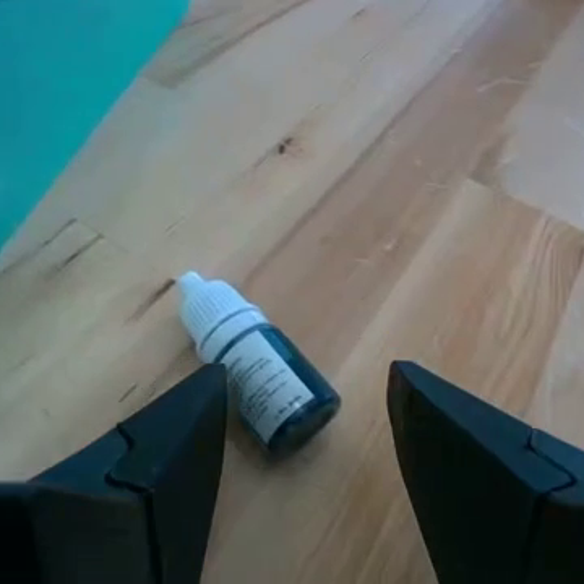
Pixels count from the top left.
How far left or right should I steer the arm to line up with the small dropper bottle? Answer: 0.5 cm to the left.
